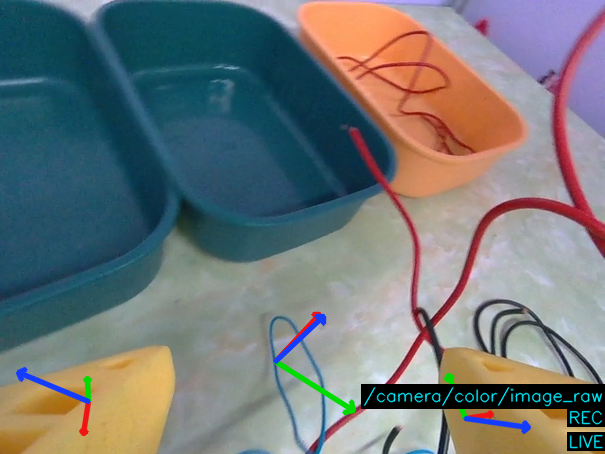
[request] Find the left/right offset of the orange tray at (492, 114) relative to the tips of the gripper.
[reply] Right: 0.188 m.
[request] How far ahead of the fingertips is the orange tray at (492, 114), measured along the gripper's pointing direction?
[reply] 0.323 m.
